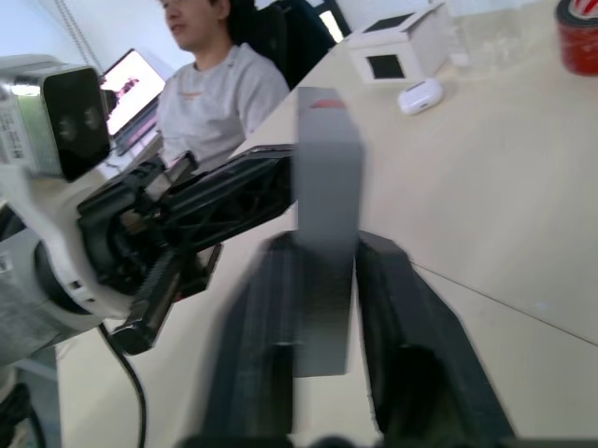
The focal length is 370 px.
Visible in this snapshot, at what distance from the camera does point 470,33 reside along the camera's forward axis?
41.5 centimetres

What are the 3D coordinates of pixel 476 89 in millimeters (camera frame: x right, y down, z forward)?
(203, -150, 410)

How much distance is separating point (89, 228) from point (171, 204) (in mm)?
35

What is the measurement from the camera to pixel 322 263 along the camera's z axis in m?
0.09

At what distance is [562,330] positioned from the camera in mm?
217

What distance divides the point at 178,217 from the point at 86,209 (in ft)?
0.13

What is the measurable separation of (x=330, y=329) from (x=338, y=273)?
0.057 feet

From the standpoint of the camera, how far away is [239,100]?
95.1cm

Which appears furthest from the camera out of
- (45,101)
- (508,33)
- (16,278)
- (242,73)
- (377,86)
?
(242,73)

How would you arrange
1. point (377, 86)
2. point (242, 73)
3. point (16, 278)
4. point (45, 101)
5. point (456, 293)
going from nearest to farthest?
point (45, 101), point (16, 278), point (456, 293), point (377, 86), point (242, 73)

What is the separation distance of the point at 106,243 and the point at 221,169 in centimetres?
5.5

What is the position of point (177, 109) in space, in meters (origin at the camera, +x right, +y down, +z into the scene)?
(-0.348, -0.321, 1.049)

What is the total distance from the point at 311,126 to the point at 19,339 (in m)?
0.18

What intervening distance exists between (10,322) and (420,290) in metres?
0.19

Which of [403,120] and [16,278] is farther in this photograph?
[403,120]

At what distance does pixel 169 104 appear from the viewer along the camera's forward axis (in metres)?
1.07

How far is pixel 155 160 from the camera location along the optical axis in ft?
0.55

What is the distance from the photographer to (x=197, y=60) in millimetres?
1018

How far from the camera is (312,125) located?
3.42 inches

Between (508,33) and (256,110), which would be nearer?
(508,33)

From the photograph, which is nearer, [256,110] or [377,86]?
[377,86]

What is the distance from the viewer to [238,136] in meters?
1.01

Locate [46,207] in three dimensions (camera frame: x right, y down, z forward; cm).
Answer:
(-10.0, -0.5, 14.3)
